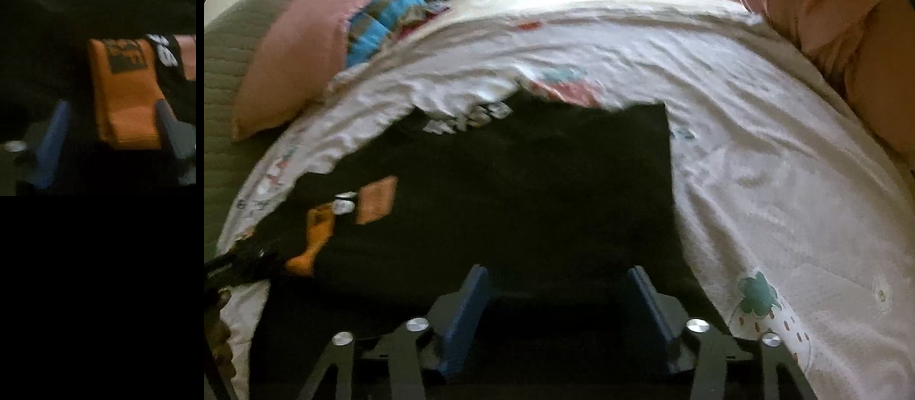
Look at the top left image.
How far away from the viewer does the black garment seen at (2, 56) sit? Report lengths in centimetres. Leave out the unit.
14.5
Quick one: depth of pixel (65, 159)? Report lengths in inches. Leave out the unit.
5.3
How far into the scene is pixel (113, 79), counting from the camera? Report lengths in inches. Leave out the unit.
6.3
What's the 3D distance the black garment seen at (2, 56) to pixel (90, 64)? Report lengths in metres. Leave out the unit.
0.065
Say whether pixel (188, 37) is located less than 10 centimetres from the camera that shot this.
Nope
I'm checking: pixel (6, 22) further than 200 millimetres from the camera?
Nope
